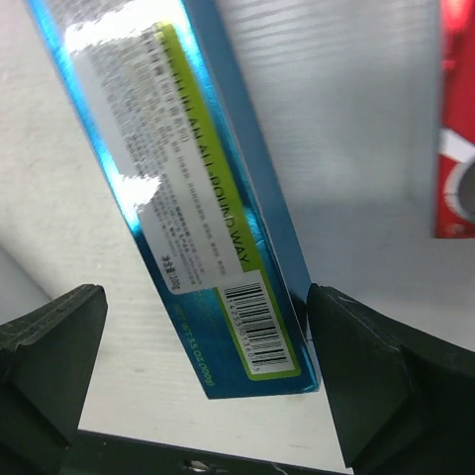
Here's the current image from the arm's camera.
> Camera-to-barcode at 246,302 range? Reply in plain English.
The distance from the camera to the barcode at 246,302 is 13 centimeters.
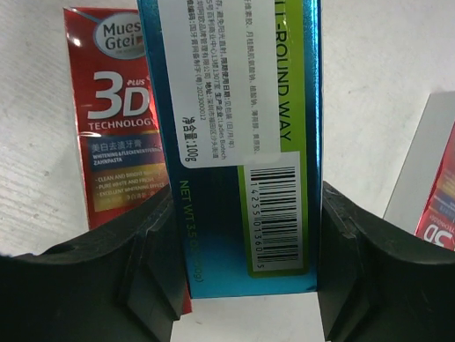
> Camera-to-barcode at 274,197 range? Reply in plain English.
The distance from the camera to the barcode at 274,197 is 11 centimeters.
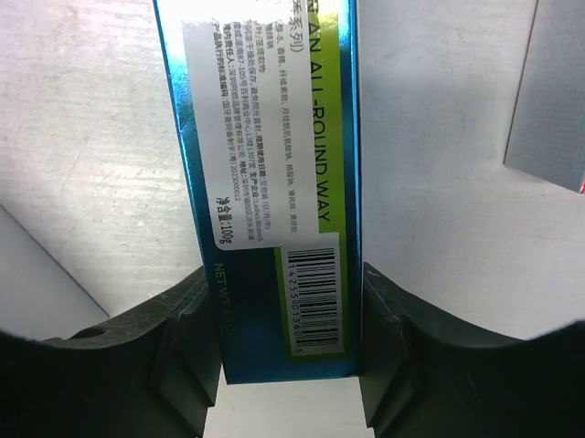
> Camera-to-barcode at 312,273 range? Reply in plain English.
The distance from the camera to the barcode at 312,273 is 11 centimeters.
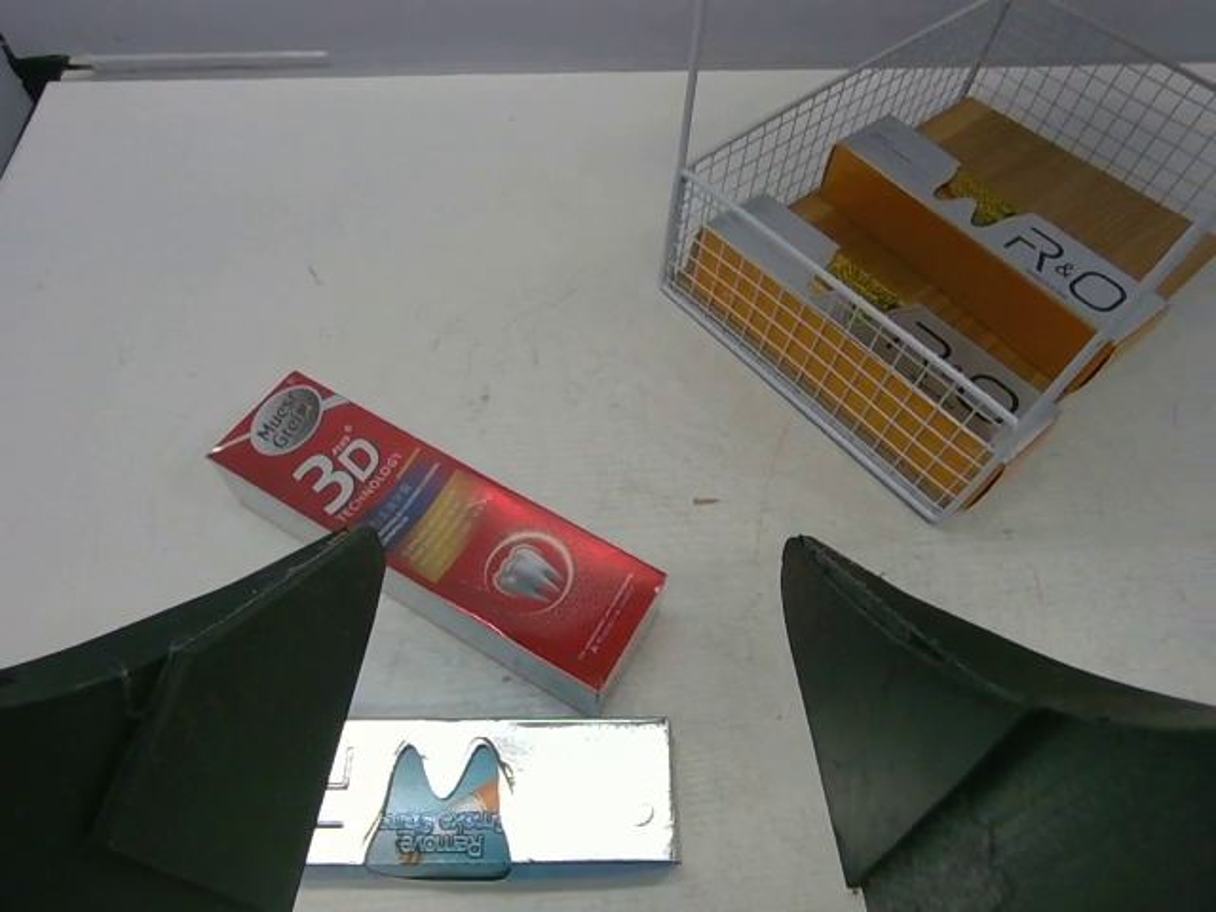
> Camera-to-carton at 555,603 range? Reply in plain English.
The distance from the camera to the carton at 555,603 is 29 centimeters.
